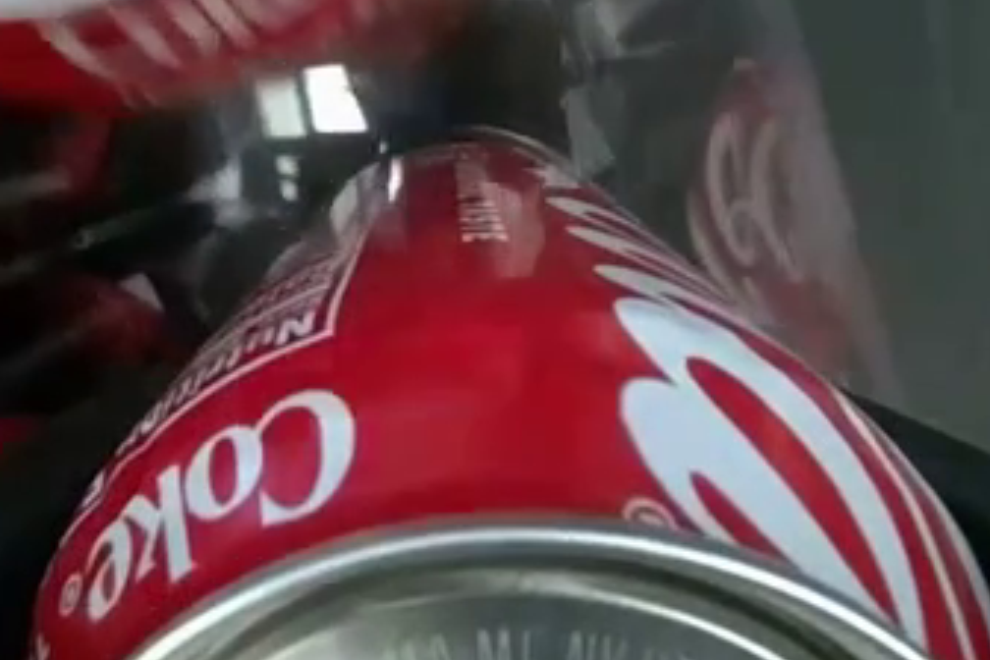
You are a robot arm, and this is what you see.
Input: The distance from the gripper fingertips to the can @ [502, 525] is what? Give it in centimeters.
Output: 5.9
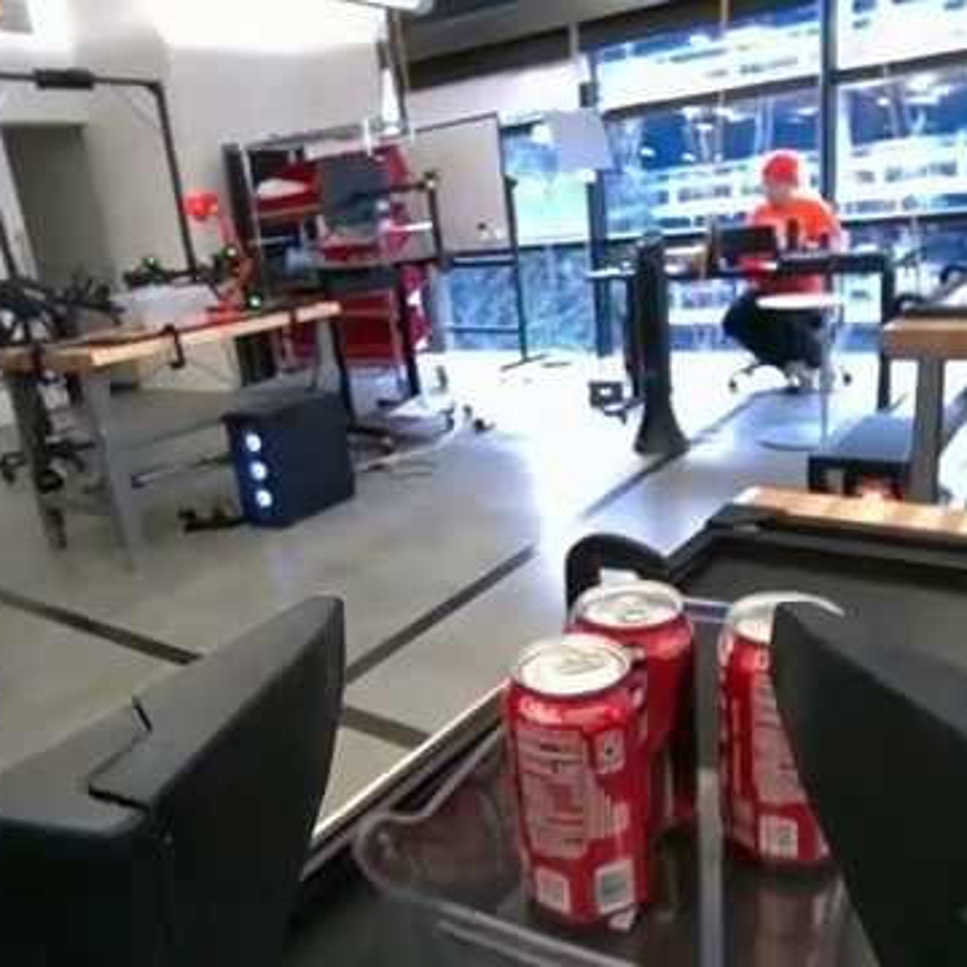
Input: The distance from the gripper fingertips to the red soda can @ [632, 613] is what? Give it in centimeters.
Output: 33.9
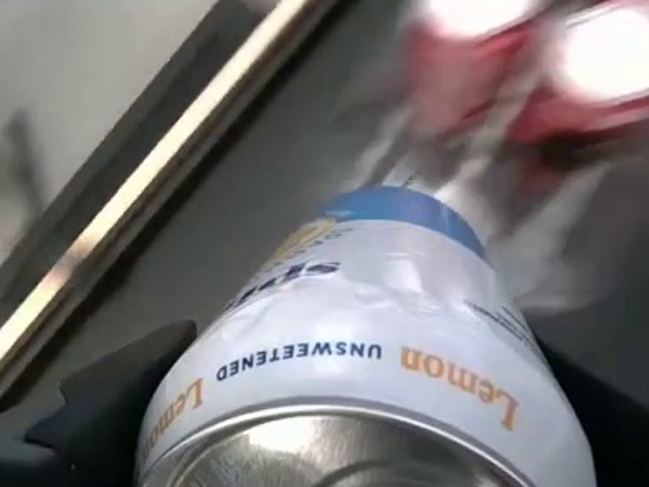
Input: The distance from the gripper fingertips to the red soda can @ [623, 48] is what? Give it in centimeters.
Output: 24.3
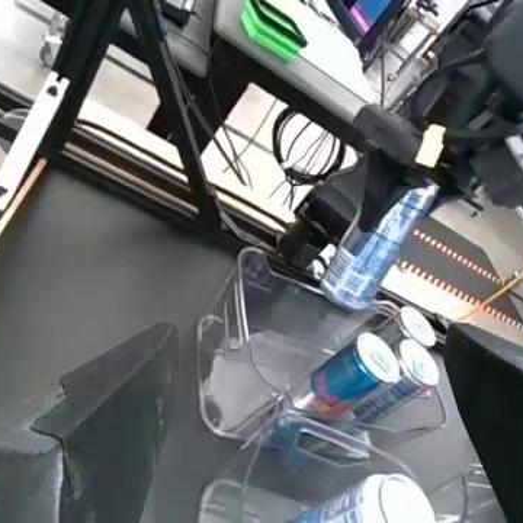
Input: The distance from the gripper fingertips to the blue-and-silver soda can @ [368, 249] is what? Give it in centimeters.
Output: 32.2
